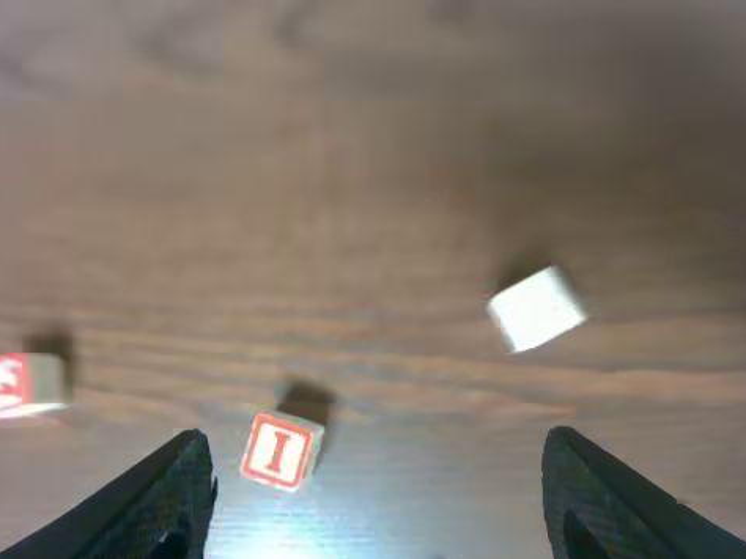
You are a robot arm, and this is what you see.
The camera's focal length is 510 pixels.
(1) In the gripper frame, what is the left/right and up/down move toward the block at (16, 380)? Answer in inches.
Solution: 7.5 to the left, 3.5 down
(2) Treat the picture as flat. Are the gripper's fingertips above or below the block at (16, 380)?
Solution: below
